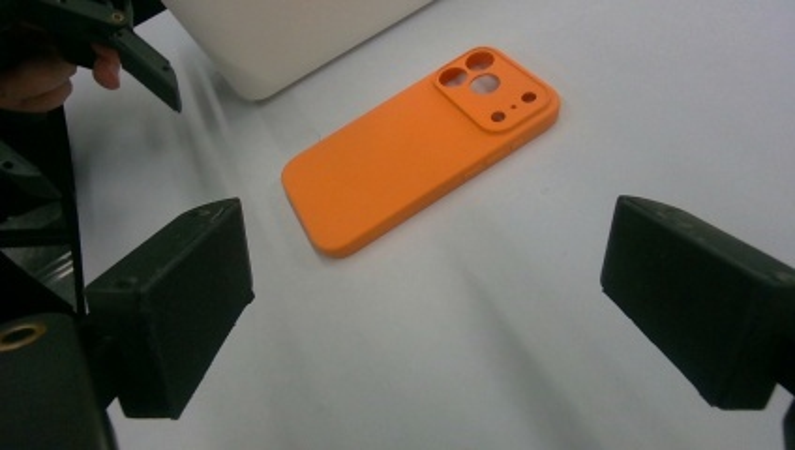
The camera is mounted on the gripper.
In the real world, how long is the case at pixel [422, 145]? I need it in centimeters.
Probably 14.9 centimeters.
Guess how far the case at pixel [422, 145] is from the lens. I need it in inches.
I'd estimate 8.7 inches.
